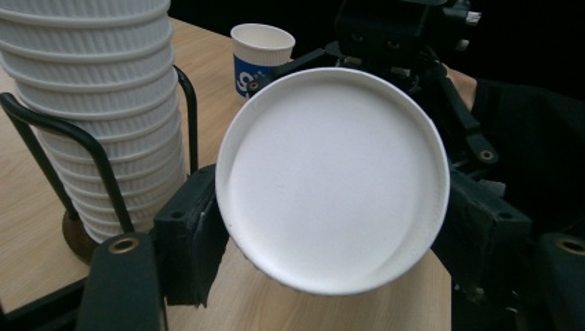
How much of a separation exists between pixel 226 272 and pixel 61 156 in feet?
0.449

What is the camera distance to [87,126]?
148 mm

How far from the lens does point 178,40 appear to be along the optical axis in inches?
20.73

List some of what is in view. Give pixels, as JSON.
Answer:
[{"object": "black wire holder", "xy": [108, 177]}]

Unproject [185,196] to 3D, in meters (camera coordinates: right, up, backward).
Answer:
(-0.028, -0.008, -0.079)

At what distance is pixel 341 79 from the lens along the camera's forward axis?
0.077m

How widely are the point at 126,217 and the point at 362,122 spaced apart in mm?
170

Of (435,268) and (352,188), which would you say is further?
(435,268)

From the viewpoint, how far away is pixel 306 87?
0.079 metres

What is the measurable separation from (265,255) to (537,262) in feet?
0.193

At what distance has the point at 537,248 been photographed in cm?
6.3

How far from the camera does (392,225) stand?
0.075 meters

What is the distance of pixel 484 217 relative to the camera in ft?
0.229

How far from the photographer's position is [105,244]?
65mm

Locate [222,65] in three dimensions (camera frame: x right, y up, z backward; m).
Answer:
(-0.112, 0.161, -0.485)

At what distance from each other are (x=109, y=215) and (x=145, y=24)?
0.409 ft

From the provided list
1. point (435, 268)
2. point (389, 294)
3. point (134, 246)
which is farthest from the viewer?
point (435, 268)

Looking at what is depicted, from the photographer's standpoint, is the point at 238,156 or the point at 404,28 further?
the point at 404,28
